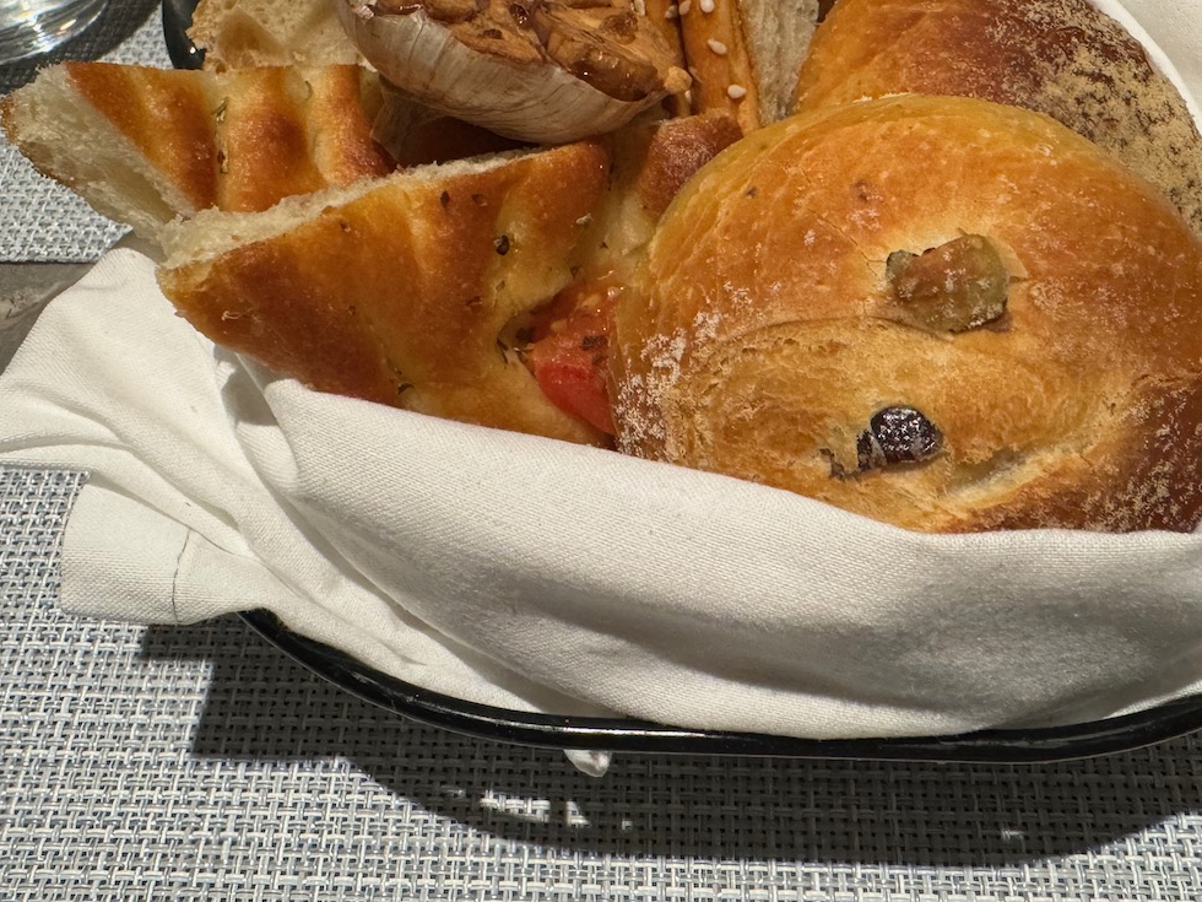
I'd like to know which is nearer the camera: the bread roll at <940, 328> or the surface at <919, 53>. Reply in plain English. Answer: Of the bread roll at <940, 328> and the surface at <919, 53>, the lower depth value goes to the bread roll at <940, 328>.
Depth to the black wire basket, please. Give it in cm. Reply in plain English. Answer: From where the picture was taken, the black wire basket is about 24cm away.
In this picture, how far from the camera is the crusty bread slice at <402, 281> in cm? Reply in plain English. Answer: Seen from the camera, the crusty bread slice at <402, 281> lies at a depth of 26cm.
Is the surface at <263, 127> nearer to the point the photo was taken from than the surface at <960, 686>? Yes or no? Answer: No
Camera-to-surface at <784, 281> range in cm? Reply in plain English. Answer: Along the camera's viewing axis, the surface at <784, 281> is 25cm out.
